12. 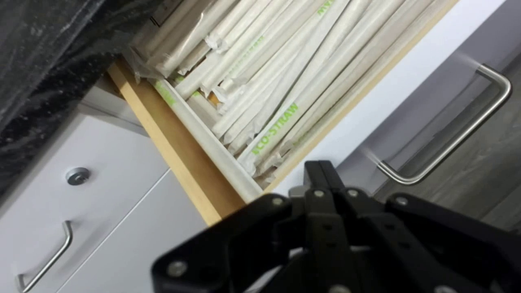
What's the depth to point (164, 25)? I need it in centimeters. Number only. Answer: 29.4
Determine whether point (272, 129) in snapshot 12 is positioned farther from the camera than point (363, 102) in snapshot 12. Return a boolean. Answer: True
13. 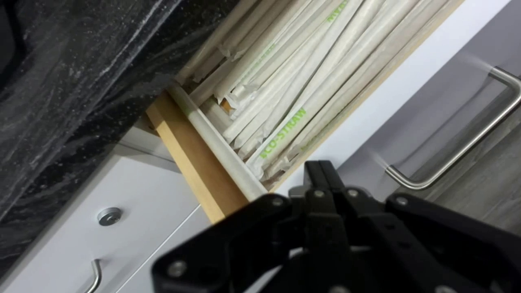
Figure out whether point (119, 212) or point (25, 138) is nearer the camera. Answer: point (25, 138)
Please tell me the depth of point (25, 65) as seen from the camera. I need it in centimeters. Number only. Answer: 30.9
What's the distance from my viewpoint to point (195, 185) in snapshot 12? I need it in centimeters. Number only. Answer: 22.0
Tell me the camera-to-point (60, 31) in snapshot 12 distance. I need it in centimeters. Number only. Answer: 25.4
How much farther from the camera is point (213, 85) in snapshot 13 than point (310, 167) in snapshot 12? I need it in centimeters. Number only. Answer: 12.5
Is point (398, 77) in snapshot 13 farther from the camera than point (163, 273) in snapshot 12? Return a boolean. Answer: True
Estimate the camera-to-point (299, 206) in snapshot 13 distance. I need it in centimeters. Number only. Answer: 12.7
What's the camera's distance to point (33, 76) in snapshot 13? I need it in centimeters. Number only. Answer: 29.1
